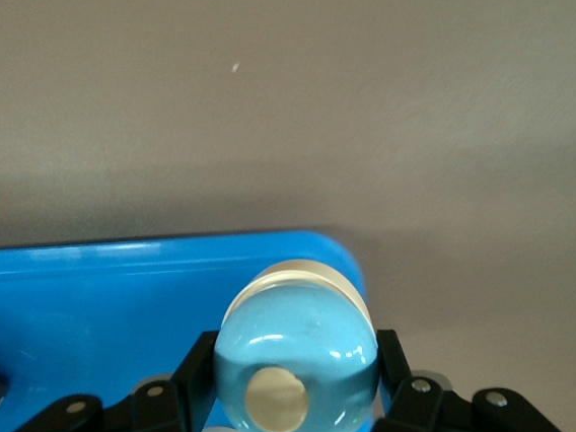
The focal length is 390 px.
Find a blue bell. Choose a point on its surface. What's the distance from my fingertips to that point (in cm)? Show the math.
Where the fingertips would meet: at (298, 346), depth ~ 16.4 cm
Blue bell: at (293, 369), depth ~ 11.7 cm
Forward = object depth - fingertip depth = 11.7 - 16.4 = -4.7 cm
Right of the fingertips ~ 0.2 cm
Down from the fingertips ~ -1.0 cm
Total distance = sqrt(forward**2 + right**2 + down**2) = sqrt((-4.7)**2 + 0.2**2 + (-1.0)**2) = 4.8 cm
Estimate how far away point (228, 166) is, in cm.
24.9
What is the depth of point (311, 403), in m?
0.12
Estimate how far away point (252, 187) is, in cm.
25.1
